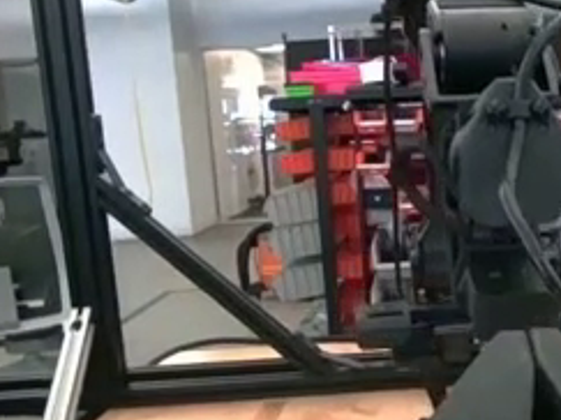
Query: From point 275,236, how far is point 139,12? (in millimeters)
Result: About 2734 mm
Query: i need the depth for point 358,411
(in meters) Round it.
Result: About 0.71 m
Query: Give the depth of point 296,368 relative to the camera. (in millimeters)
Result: About 806 mm
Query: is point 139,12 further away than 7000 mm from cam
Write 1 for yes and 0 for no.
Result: 0
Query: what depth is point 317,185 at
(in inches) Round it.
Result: About 106 in
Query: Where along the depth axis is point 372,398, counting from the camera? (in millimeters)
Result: About 742 mm
